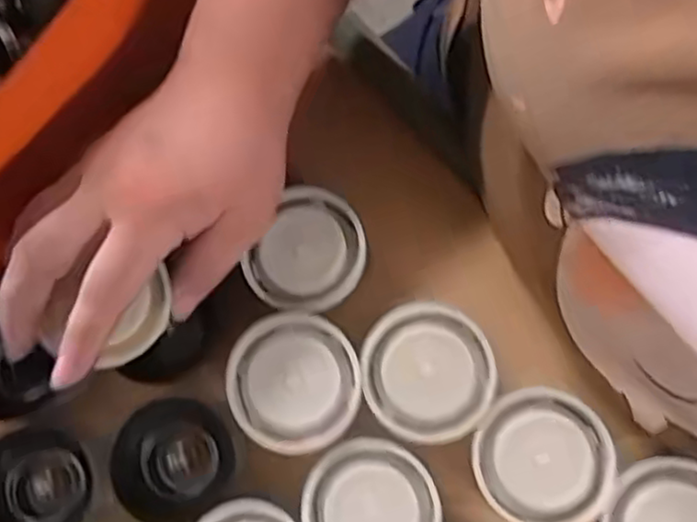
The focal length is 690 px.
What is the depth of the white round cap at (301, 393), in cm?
33.3
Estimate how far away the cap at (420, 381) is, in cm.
32.8
